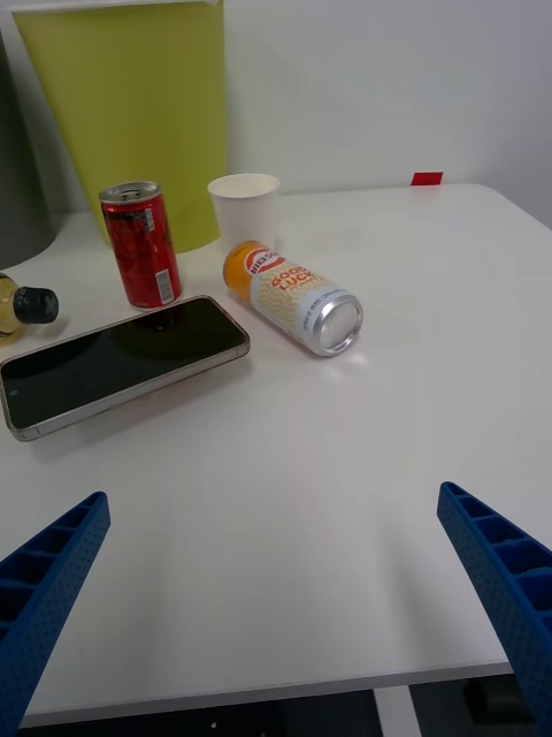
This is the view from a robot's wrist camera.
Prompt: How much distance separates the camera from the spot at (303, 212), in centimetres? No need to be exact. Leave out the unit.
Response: 60

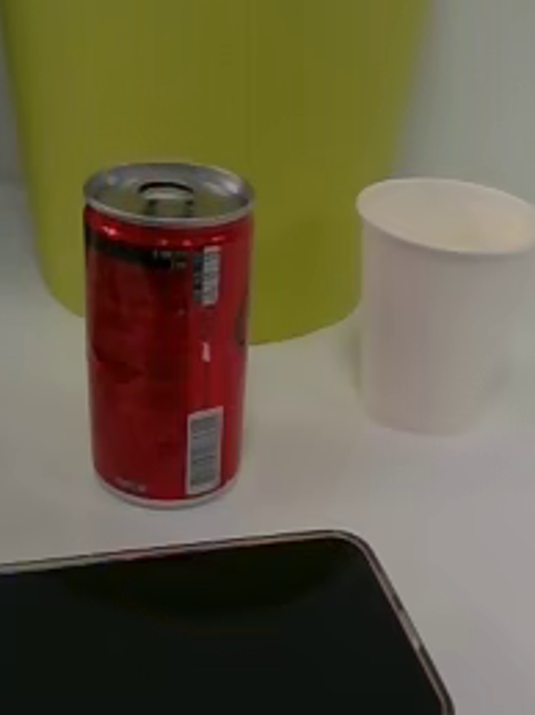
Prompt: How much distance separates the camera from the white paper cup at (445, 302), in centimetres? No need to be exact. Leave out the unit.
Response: 39

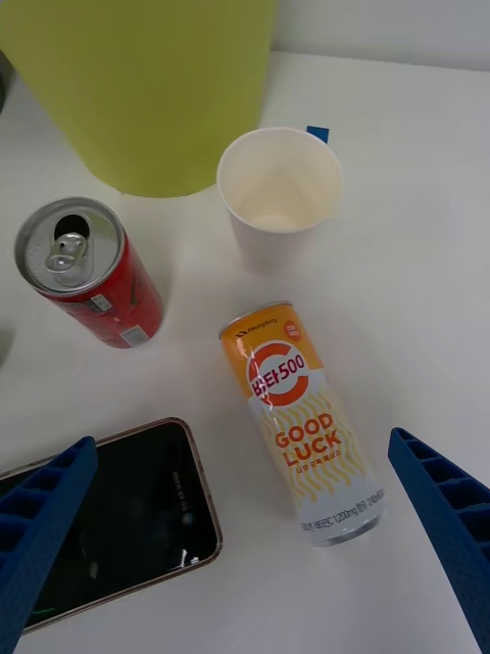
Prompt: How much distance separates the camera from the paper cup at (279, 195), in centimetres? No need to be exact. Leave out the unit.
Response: 28

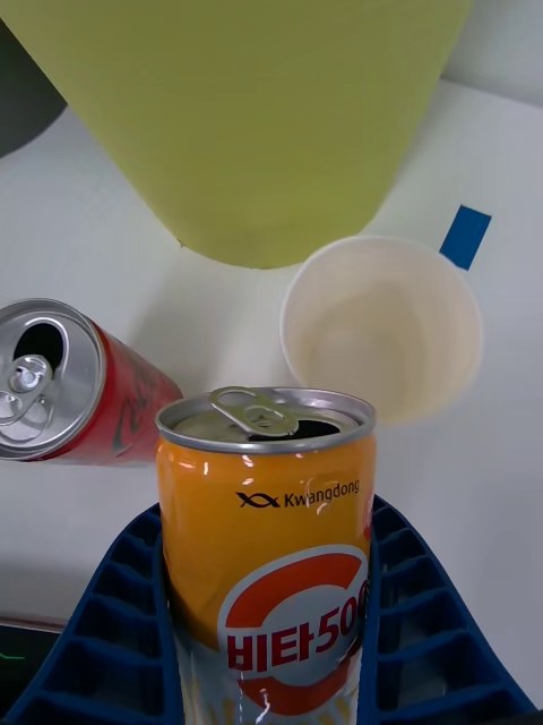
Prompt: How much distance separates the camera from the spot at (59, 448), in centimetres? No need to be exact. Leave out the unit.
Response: 13

